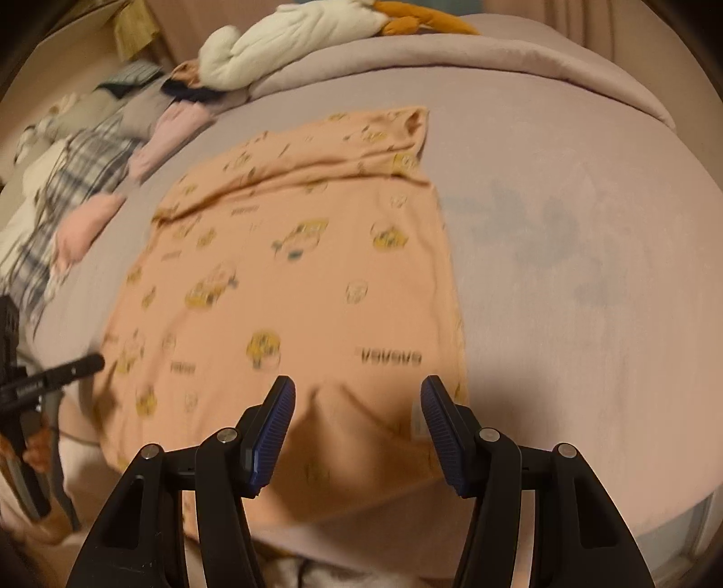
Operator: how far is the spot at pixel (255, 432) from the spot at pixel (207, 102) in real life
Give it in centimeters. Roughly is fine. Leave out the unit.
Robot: 86
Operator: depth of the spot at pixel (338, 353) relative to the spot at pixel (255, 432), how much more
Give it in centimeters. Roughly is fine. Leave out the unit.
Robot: 8
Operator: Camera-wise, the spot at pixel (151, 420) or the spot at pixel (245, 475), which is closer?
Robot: spot at pixel (245, 475)
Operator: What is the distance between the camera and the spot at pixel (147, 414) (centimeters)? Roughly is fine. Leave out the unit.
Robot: 16
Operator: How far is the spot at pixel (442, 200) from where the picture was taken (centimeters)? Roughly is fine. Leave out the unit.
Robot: 20
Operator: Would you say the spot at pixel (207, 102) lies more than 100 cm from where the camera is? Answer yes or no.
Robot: no
